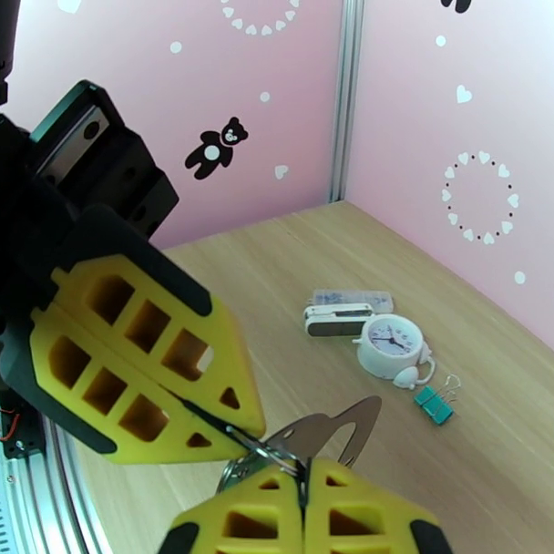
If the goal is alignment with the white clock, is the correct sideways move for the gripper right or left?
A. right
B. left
A. right
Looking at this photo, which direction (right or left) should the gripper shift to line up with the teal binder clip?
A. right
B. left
A. right
